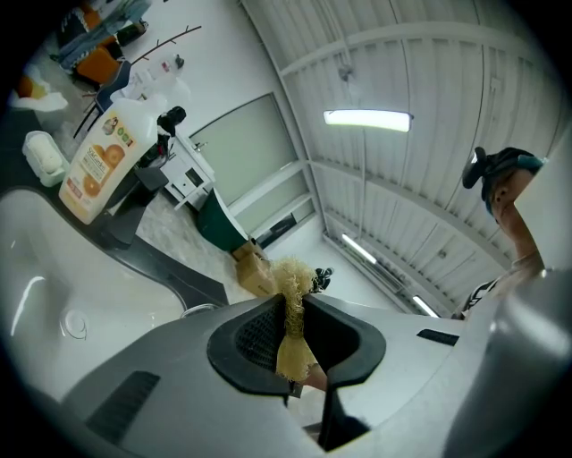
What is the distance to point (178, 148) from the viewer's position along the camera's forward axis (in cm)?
132.7

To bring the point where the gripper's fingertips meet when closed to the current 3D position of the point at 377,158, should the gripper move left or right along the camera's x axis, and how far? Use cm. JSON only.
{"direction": "right", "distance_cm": 130.3}

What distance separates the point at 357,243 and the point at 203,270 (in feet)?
11.803

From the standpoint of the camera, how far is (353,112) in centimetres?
119.5

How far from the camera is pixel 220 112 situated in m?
1.715

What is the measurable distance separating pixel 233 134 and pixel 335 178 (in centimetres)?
231.3

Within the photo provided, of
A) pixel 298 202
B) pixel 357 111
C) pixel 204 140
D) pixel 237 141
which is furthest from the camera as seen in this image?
pixel 298 202

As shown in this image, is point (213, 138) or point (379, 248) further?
point (379, 248)

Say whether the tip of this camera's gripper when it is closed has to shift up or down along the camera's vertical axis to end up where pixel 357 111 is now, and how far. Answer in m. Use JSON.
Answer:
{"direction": "up", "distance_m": 1.363}

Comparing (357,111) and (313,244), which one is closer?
(357,111)

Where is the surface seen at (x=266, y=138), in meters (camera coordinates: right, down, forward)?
(-0.496, -1.848, 2.465)

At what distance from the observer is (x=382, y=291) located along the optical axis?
11.073 ft

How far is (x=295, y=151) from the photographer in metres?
2.964

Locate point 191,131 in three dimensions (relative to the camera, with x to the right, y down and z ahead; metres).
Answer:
(-1.621, -1.574, 1.643)

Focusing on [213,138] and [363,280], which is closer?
[213,138]

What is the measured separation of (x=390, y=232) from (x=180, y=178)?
383.1 centimetres

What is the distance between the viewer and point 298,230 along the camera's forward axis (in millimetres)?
4206

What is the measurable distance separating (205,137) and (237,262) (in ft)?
8.143

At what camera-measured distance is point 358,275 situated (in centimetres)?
408.1

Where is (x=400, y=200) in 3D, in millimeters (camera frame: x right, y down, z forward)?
(1565, -390, 1607)

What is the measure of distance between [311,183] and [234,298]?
3225mm

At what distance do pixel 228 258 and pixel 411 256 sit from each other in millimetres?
3747

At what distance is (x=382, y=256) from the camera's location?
2.841 metres

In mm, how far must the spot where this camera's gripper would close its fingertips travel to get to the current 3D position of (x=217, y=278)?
2037

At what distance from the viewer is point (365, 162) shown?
1.954m

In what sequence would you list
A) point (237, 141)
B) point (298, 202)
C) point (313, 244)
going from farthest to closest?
1. point (313, 244)
2. point (298, 202)
3. point (237, 141)

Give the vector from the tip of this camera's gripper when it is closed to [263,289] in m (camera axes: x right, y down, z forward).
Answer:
(-0.535, 1.112, 2.312)
